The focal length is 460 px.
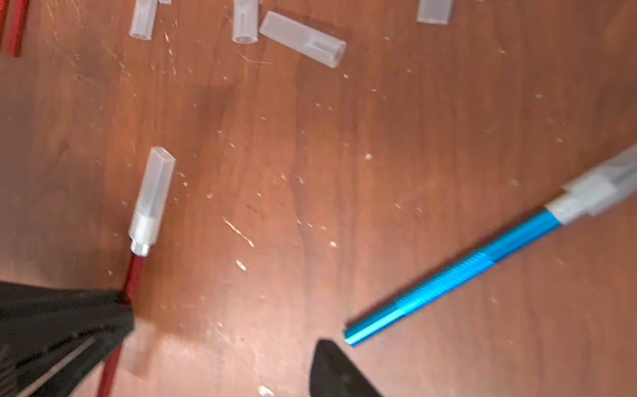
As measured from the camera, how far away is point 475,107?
22.2 cm

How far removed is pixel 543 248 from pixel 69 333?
7.96 inches

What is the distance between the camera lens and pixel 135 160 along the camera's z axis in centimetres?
24.7

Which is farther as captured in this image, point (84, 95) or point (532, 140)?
point (84, 95)

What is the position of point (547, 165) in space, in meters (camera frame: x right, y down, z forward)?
(0.085, -0.015, 0.221)

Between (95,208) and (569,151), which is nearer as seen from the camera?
(569,151)

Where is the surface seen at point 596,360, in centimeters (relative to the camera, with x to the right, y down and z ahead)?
(9.5, 5.2, 22.7)

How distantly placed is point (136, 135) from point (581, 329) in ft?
0.68

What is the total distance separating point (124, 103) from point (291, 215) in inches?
4.36

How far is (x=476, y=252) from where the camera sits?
22.4 cm

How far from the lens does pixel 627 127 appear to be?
21.7cm

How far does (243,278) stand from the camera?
0.24 m

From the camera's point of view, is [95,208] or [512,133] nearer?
[512,133]

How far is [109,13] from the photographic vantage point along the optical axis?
24.2 cm

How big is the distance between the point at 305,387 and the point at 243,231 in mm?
71

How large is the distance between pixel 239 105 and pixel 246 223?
0.06m

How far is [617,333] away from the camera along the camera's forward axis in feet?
0.74

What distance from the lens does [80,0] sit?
0.799ft

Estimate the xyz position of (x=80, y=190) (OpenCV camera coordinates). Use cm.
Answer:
(-14.0, -0.1, 25.4)

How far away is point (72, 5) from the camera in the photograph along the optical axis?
245 mm
